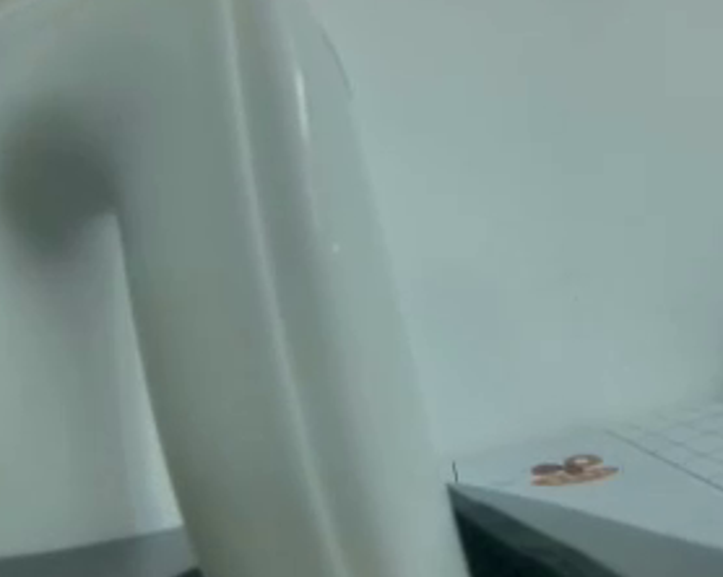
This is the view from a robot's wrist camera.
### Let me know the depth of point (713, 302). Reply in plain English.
The picture puts point (713, 302) at a depth of 67.3 centimetres.

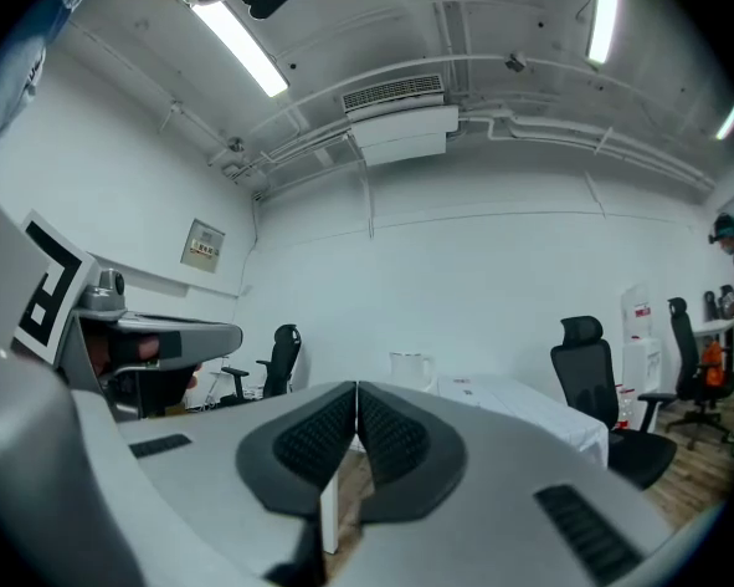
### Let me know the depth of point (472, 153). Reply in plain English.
The picture puts point (472, 153) at a depth of 165.6 centimetres.

